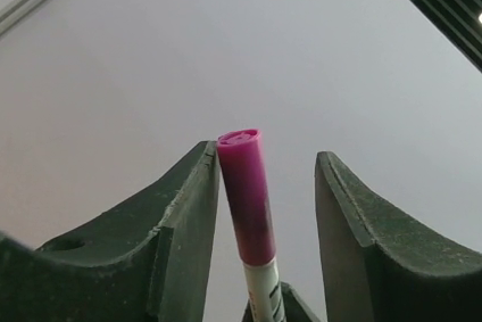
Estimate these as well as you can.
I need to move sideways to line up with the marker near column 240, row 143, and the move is 0.6cm left.
